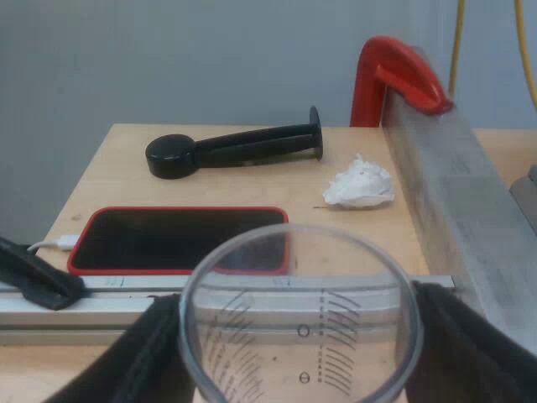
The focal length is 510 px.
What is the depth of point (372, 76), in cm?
48.3
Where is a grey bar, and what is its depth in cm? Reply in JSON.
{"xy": [461, 194], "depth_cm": 33.9}
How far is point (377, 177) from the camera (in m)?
0.394
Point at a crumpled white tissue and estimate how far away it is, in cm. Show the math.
Pixel: (361, 183)
Opposite edges: (330, 181), (392, 181)
Apparent size = 392 − 330 = 62 px
Real size ≈ 4.8 cm
Distance from the camera = focal length × real size ÷ apparent size = 510 × 4.8 ÷ 62 = 39.5 cm
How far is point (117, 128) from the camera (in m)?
0.506
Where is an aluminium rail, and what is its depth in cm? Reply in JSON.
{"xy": [109, 295], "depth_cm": 29.8}
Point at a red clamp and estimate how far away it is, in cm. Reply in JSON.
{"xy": [390, 75], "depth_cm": 46.2}
